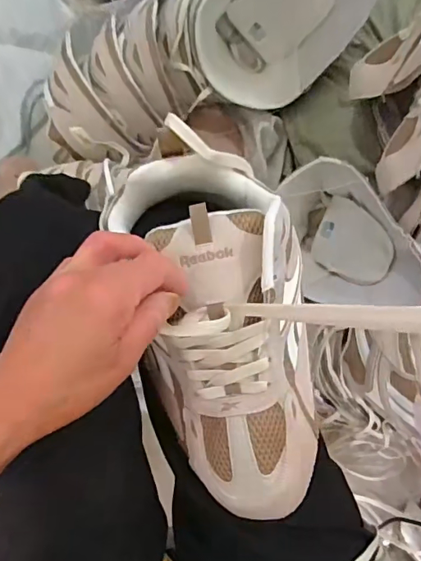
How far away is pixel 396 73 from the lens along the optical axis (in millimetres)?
544

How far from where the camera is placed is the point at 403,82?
53.5 cm

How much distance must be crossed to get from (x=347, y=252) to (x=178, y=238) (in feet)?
1.15

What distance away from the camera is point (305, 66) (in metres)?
0.67

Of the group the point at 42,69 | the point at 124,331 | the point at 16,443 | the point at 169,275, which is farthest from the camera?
the point at 42,69

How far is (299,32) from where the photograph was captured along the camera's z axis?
661mm

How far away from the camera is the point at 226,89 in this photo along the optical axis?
2.286 feet

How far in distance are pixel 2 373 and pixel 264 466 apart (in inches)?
6.68

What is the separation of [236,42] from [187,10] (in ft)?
0.35

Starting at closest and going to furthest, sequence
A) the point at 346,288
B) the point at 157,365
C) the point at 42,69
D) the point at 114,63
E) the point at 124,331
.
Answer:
the point at 124,331
the point at 157,365
the point at 346,288
the point at 114,63
the point at 42,69

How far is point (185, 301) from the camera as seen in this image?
31.1 cm

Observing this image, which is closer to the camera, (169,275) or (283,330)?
(169,275)

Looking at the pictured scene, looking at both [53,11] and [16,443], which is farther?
[53,11]

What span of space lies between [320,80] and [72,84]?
1.051ft

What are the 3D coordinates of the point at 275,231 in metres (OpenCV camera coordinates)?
(0.038, -0.027, 0.288)

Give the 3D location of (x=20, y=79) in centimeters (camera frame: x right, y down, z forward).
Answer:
(-26.6, -27.7, 74.0)

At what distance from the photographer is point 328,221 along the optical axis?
2.108 feet

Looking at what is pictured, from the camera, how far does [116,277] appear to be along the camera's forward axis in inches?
9.85

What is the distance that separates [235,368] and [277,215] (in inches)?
3.90

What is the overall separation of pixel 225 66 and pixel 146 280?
20.49 inches

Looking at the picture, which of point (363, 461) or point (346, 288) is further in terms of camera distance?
point (363, 461)

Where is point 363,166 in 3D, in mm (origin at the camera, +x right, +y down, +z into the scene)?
(201, -146, 653)

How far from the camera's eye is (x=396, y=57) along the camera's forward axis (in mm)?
546
